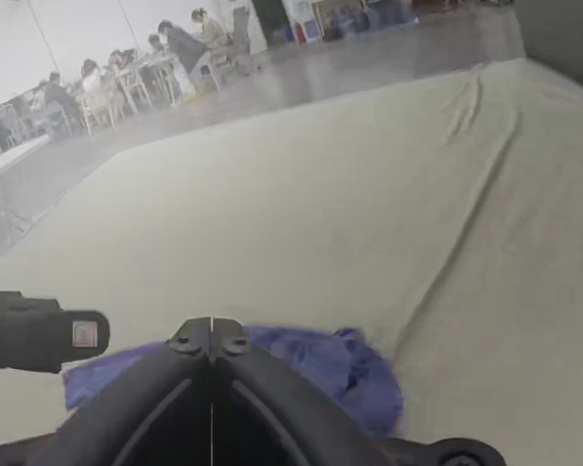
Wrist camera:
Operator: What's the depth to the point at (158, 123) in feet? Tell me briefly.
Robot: It's 13.9 ft away.
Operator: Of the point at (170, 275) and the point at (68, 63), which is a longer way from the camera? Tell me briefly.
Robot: My answer is the point at (68, 63).
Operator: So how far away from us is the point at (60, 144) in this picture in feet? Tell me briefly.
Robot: The depth is 17.3 ft.
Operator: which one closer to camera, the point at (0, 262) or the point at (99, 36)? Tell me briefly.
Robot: Closer: the point at (0, 262)
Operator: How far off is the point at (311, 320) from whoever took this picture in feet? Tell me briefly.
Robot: 1.8 ft, roughly.
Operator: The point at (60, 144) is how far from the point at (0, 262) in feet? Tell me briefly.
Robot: About 18.1 ft, straight-line.
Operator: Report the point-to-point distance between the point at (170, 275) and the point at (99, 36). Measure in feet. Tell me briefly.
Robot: Estimated: 27.1 ft.
